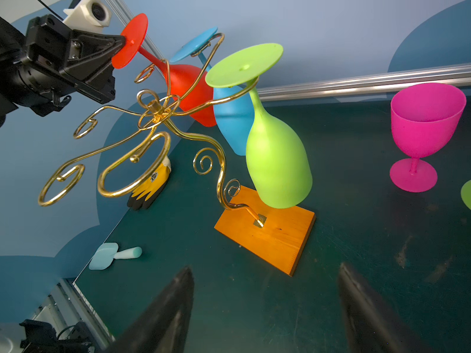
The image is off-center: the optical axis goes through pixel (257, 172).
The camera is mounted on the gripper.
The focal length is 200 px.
Input: Please report the offset of the pink goblet from the fingertips as a signed x, y, z triple in mm along the camera axes x right, y down, z forward.
Output: (268, -133, 224)
